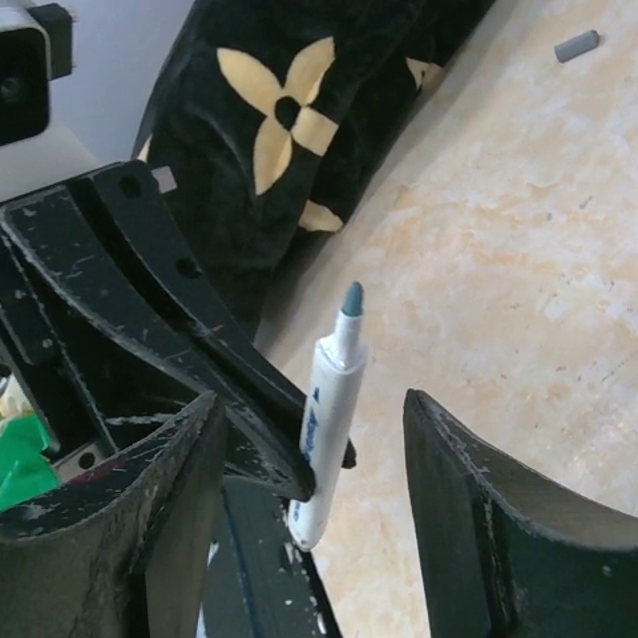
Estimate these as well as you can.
Estimate the distance between the camera and the white pen @ (340, 348). In centimeters, please. Just the number.
12.9
What lateral offset do the fingertips have to make up to be aligned with the white pen @ (340, 348), in centimeters?
0.6 right
